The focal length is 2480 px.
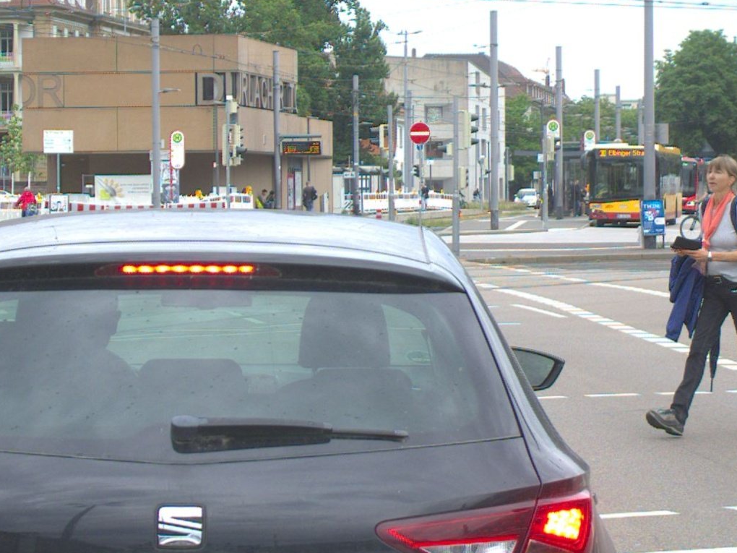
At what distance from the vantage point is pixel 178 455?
4.34 m

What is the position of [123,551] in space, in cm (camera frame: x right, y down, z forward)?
(-43, 48, 433)

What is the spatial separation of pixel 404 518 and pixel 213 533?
0.34 m

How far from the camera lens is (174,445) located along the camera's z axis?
448cm

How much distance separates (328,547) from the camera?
435cm

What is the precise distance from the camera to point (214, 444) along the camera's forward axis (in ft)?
14.3

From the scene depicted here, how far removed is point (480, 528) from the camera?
442cm

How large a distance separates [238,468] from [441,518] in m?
0.37

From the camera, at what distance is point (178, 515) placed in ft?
14.1

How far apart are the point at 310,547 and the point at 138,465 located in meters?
0.35

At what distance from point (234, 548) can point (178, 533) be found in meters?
0.12

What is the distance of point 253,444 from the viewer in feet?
14.3

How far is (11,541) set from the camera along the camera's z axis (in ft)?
14.4

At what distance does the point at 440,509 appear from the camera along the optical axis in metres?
4.41

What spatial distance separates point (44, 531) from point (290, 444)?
1.51 ft

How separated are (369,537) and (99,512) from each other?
1.56 feet

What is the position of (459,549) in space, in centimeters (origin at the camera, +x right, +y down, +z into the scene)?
(17, 50, 459)

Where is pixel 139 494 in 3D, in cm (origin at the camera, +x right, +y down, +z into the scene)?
(-40, 38, 432)
